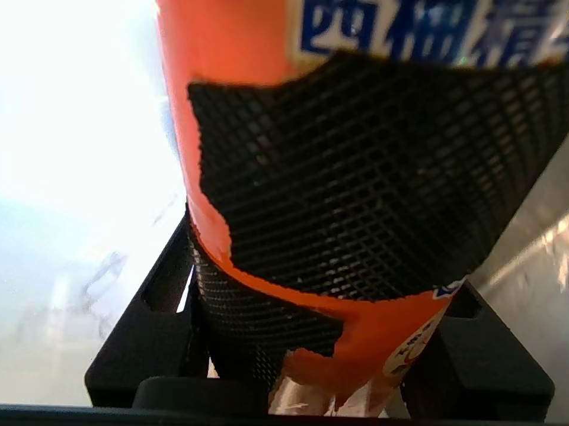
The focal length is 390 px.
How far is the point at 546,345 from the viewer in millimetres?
524

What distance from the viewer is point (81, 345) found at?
1.939 feet

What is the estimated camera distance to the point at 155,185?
0.46m

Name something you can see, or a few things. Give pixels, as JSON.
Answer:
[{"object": "orange dish-soap bottle", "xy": [232, 89]}]

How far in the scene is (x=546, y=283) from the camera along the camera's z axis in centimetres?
53.8

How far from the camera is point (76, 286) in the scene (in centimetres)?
53.3

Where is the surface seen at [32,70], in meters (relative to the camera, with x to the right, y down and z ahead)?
(-0.240, -0.136, 0.353)

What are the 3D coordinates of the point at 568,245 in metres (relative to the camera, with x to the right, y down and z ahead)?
(0.376, 0.044, 0.525)

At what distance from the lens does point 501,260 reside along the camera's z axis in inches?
22.54

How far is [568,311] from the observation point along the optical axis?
1.680 ft

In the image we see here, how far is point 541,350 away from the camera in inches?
20.79
